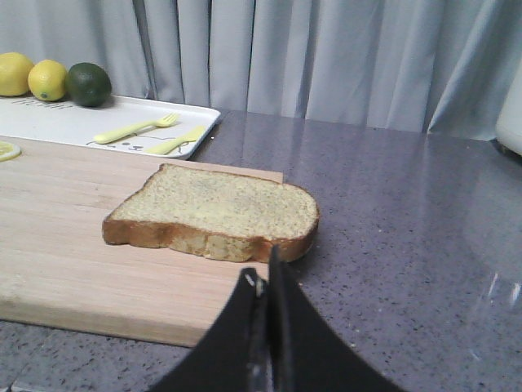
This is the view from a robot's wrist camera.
which side of the image does the wooden cutting board at <64, 279> need to move toward to line up with the gripper?
right
fingertips to the right of the bread at <218, 216>? True or false?
true
Ignoring left and right, is the wooden cutting board at <64, 279> up or down from the bread at <218, 216> in the picture?
down
